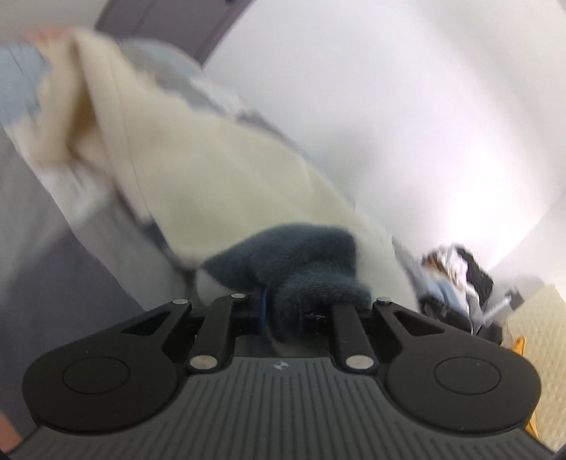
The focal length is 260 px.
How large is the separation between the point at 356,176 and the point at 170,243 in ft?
3.89

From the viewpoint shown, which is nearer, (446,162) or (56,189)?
(56,189)

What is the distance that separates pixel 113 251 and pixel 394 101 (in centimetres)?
127.6

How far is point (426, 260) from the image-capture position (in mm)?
1424

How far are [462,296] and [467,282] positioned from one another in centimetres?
41.9

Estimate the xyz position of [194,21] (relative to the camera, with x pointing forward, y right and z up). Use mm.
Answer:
(1028, -446, 1025)

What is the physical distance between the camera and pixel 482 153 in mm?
1113

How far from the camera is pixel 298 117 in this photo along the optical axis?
1.22 metres

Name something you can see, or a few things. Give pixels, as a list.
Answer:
- cream fleece garment (218,170)

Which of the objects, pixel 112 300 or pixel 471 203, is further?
pixel 471 203

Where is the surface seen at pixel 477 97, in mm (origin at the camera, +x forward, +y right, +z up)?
(981, 995, 633)

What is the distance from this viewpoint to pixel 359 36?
978 millimetres

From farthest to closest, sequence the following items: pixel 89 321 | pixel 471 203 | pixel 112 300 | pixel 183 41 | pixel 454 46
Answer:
pixel 471 203
pixel 183 41
pixel 454 46
pixel 112 300
pixel 89 321

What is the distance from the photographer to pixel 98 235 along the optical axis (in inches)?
8.37

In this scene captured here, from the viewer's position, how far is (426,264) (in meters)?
1.40

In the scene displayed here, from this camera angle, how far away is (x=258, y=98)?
3.935ft

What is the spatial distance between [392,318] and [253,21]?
1370 millimetres

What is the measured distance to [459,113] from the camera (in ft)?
3.44
